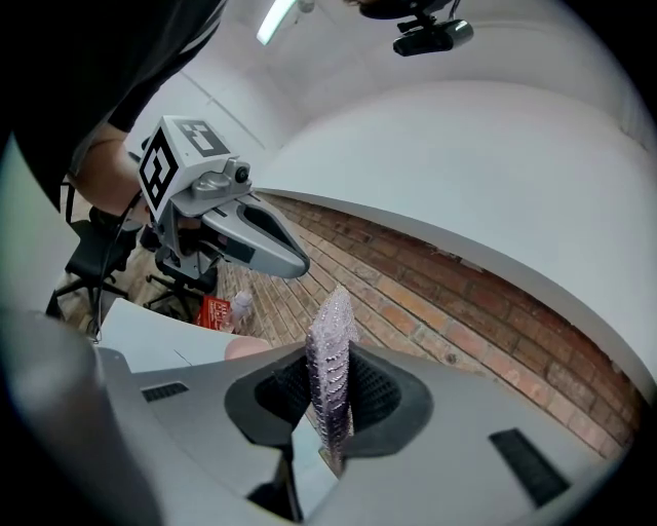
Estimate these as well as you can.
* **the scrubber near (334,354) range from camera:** 0.08 metres
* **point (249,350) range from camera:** 0.51 metres
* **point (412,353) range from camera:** 0.36 metres
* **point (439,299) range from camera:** 0.38 metres
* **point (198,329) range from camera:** 0.43 metres
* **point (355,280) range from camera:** 0.55 metres
